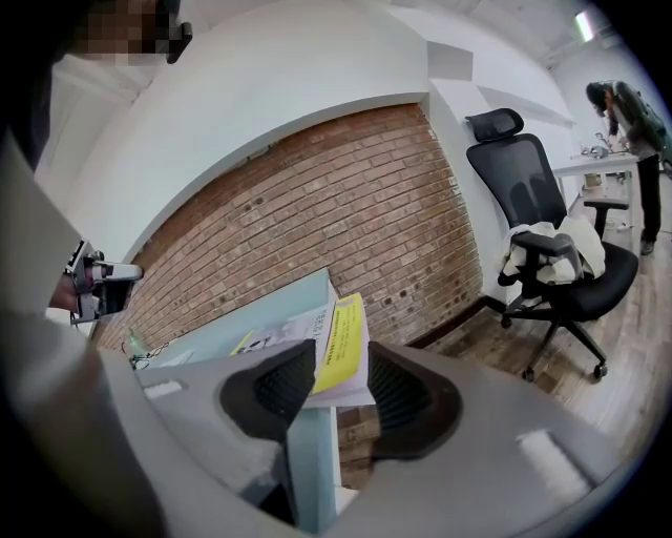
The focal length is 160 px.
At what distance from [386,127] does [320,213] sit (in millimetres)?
599

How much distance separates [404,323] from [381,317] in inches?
6.07

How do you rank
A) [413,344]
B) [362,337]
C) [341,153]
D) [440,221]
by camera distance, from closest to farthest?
[362,337]
[341,153]
[440,221]
[413,344]

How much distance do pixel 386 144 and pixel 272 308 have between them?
0.927 m

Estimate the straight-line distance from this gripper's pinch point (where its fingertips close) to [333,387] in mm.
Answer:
53

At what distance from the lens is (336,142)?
0.682 m

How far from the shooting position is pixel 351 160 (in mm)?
704

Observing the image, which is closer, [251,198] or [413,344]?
[251,198]

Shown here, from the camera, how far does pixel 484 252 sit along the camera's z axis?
0.787m

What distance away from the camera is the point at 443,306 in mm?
874

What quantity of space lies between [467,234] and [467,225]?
0.189 feet

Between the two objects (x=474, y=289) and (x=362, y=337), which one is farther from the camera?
(x=474, y=289)

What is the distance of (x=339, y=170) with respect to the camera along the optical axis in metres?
0.709

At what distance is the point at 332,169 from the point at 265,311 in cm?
68.6

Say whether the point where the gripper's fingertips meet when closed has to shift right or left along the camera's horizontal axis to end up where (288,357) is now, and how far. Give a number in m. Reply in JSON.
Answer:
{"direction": "left", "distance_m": 0.022}

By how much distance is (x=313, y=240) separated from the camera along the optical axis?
0.754 meters

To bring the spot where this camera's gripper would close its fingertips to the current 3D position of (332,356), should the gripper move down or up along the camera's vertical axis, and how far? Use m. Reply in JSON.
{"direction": "down", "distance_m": 0.042}

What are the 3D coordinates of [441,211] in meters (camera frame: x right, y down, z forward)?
(0.558, -0.291, 0.781)

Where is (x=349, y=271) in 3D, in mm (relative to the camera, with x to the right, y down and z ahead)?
(41, 37, 792)

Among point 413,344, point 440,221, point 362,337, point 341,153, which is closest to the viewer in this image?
point 362,337

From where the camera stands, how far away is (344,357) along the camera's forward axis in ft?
0.474

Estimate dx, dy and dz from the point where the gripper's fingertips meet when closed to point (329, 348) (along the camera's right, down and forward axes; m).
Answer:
(-0.006, 0.042, 0.061)

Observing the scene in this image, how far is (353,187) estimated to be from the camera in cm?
72.8

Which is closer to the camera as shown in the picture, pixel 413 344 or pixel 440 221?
pixel 440 221

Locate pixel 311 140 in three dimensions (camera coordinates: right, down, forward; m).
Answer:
(-0.146, -0.613, 0.670)

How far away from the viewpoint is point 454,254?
828mm

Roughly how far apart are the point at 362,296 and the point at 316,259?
12.06 inches
